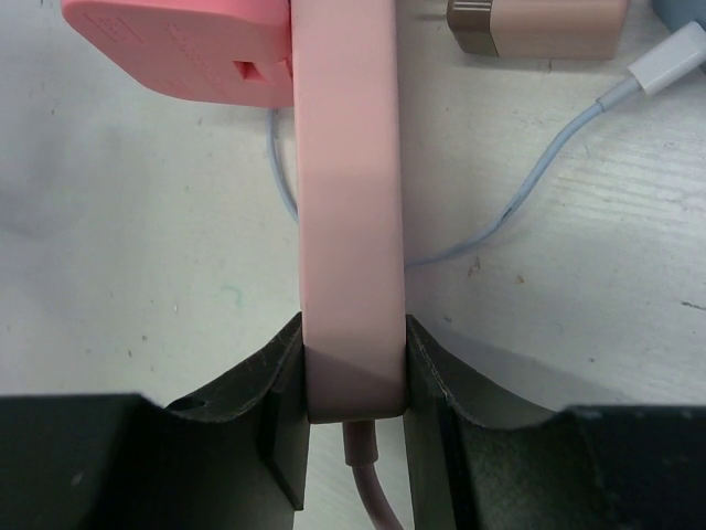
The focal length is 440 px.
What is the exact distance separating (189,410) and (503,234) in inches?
4.21

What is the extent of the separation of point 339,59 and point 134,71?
2.96 inches

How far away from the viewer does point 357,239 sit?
0.365ft

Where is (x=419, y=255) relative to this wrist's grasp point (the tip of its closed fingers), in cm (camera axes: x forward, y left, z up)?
(0.3, -2.2, 2.4)

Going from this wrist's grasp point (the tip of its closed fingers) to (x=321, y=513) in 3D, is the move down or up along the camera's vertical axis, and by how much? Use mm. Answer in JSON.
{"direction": "down", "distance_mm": 81}

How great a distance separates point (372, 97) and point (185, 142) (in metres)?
0.124

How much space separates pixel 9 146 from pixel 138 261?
14.1 cm

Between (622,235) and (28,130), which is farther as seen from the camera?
(28,130)

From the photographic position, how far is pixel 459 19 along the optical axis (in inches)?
4.70

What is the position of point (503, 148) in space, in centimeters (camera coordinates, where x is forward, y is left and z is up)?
(13.8, -4.5, 3.9)

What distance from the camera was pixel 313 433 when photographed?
17.6 cm

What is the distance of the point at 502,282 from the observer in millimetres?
140

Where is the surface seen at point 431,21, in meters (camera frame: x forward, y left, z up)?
(0.146, -0.024, 0.085)

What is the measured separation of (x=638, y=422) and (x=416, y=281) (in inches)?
4.74

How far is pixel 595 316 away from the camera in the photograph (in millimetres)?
128

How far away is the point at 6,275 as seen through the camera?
28.0 centimetres

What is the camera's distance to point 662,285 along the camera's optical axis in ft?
0.395

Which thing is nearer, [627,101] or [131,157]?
[627,101]

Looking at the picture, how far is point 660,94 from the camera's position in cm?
11.8

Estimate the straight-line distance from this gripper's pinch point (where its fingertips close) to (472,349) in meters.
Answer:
0.040

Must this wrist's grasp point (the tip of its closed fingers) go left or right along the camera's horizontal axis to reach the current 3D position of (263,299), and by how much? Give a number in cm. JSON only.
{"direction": "left", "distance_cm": 4.0}

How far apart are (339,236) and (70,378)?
0.229m

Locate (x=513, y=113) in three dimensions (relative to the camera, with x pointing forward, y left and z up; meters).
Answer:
(0.136, -0.048, 0.050)

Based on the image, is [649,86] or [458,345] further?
[458,345]

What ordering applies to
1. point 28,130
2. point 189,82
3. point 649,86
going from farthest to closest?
1. point 28,130
2. point 189,82
3. point 649,86

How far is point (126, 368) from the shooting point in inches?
8.99

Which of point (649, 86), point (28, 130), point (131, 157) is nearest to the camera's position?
point (649, 86)
